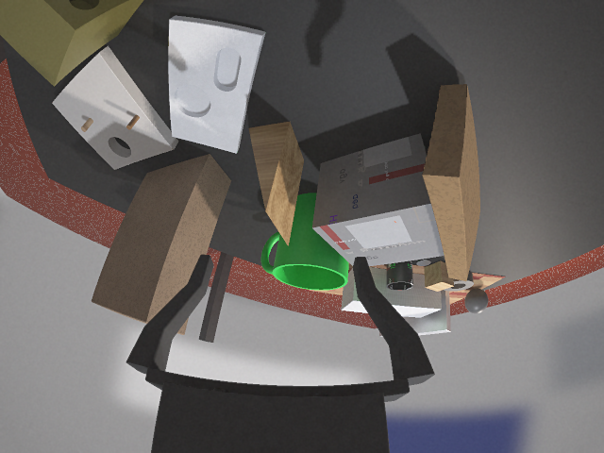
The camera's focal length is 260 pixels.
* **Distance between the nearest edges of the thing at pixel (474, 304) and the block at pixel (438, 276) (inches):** 5.5
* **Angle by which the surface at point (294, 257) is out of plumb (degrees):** 0
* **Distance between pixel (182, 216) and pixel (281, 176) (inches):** 3.8
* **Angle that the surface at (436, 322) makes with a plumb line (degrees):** 0
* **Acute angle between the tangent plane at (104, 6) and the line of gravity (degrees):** 0
